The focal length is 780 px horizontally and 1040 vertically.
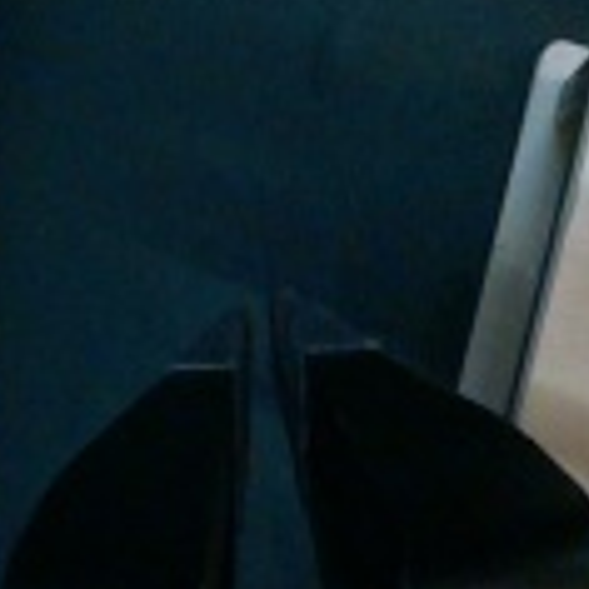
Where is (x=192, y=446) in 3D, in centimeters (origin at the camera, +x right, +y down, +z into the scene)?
(-1.2, 1.3, 9.4)

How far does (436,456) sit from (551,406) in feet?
0.188

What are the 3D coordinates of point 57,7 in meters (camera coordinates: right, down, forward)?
(-0.086, -0.078, 0.274)

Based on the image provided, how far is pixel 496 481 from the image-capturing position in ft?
0.270

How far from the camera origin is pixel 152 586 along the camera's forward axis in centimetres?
7.3

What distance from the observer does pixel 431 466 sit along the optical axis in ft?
0.282

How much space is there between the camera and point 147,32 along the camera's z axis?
0.882 feet

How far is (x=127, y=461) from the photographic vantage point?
0.296 feet

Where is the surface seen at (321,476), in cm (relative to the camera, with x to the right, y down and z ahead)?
(0.4, 1.9, 11.2)

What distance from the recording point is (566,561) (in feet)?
0.247

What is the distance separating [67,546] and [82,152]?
213 mm

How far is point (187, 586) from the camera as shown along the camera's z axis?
7.3cm

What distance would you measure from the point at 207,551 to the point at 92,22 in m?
0.226

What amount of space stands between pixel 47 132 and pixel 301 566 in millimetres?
145

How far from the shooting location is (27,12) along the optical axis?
27.6cm

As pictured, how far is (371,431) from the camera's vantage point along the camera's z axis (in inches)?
3.73
